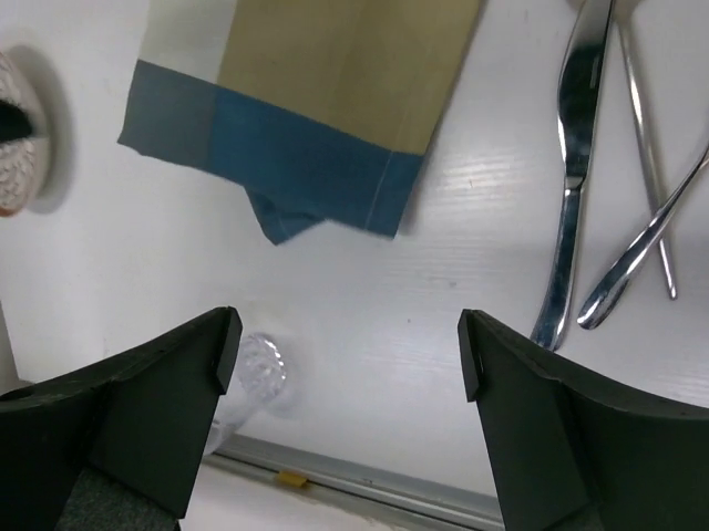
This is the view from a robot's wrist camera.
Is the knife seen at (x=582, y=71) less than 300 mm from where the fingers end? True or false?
True.
